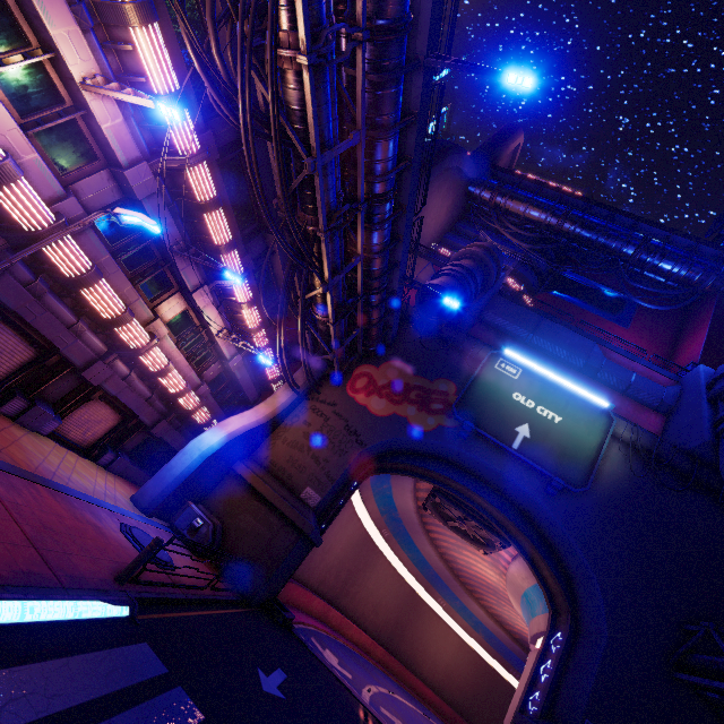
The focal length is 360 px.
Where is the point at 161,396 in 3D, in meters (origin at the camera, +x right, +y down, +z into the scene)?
(-9.39, 1.61, 16.92)

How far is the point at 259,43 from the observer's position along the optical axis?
9.45 m

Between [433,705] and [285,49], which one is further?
[433,705]

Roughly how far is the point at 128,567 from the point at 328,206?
11715 millimetres

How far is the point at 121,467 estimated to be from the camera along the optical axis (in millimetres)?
16406

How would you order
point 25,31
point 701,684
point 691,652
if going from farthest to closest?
point 691,652 → point 701,684 → point 25,31

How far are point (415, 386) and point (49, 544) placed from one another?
17781 mm

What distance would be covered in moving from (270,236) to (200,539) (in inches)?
536

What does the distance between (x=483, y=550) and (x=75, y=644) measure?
2590 centimetres

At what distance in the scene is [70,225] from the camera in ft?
30.6

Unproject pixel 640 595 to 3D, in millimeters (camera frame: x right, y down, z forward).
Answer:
(12433, 10416, 16141)

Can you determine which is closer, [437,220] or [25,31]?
[25,31]

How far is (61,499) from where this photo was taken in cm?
927

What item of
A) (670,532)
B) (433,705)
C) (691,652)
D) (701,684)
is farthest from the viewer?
(433,705)

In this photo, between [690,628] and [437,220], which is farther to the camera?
[437,220]

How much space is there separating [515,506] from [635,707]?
8559 mm

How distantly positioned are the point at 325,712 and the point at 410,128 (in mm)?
20018

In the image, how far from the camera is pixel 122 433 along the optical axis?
53.5ft

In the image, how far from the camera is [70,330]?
11.8 metres

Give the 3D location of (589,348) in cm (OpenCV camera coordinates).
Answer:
(1599, -91, 2539)

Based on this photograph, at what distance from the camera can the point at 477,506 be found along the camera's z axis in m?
22.6

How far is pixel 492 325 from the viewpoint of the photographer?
1070 inches

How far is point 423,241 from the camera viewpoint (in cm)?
4053
